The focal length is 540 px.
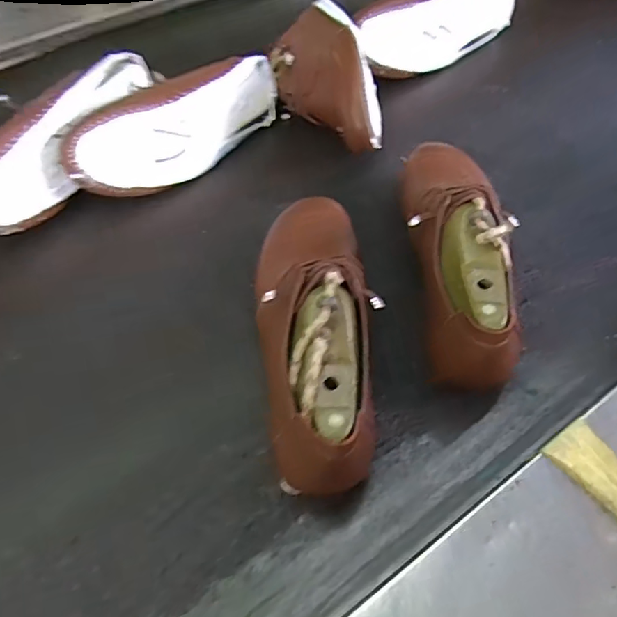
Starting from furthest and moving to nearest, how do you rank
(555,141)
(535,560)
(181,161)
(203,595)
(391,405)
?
(555,141), (181,161), (391,405), (203,595), (535,560)

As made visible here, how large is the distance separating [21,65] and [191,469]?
53.7 centimetres

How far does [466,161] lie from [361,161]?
0.336ft

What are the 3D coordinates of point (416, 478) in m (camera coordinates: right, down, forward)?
(0.071, 0.113, 0.358)

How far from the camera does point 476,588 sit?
11.19 inches

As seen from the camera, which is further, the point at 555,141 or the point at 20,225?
the point at 555,141

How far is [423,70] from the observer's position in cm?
62.3

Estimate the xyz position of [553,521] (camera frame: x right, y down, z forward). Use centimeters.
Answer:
(13.9, 12.1, 30.6)

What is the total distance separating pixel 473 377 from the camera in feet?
1.203

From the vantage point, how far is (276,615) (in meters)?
0.314

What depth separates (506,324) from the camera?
1.129 feet

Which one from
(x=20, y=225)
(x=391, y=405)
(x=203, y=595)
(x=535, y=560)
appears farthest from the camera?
(x=20, y=225)

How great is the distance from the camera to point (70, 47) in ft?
2.149

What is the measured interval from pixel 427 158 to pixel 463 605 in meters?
0.359

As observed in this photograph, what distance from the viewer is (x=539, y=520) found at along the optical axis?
30.7cm

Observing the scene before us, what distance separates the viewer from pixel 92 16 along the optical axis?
66.5 cm

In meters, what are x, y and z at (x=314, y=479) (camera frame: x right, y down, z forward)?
(0.004, 0.103, 0.326)

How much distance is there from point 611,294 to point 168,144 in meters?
0.405

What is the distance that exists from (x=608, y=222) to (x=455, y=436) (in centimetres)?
27.5

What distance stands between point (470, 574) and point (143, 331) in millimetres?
291

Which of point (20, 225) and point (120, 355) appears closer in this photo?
point (120, 355)

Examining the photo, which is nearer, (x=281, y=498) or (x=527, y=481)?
(x=527, y=481)

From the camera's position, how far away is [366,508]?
349 millimetres
